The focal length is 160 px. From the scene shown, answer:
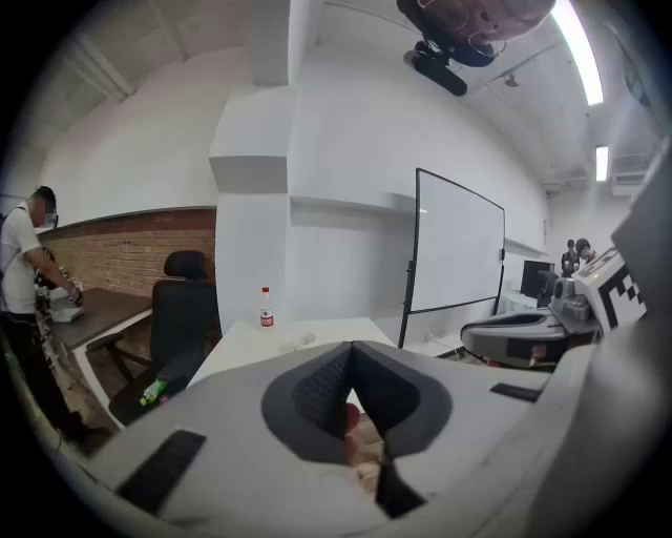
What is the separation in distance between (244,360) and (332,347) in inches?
23.62

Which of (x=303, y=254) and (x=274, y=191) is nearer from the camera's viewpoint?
(x=274, y=191)

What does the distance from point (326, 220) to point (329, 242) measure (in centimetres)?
14.6

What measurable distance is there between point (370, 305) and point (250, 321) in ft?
2.671

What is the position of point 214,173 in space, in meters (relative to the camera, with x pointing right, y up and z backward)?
(-0.606, 0.448, -0.582)

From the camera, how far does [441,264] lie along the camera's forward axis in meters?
0.907

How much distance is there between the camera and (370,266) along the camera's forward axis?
112.1cm

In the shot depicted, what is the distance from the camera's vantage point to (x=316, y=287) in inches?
41.07

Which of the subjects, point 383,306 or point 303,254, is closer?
point 303,254

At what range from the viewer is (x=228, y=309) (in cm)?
76.3

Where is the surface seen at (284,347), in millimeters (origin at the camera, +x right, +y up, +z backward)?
(-237, -341, -606)

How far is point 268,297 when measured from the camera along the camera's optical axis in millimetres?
701

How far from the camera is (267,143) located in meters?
0.574

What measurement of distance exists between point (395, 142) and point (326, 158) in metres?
0.527

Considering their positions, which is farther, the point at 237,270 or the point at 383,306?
the point at 383,306

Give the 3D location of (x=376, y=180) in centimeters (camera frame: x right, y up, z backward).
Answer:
(22.4, 53.7, -90.1)

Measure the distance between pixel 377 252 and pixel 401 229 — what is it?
27.3 cm

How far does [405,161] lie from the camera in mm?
937

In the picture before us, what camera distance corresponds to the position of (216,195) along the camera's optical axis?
721 mm

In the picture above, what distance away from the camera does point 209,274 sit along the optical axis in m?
0.874

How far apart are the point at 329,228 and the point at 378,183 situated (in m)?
0.425
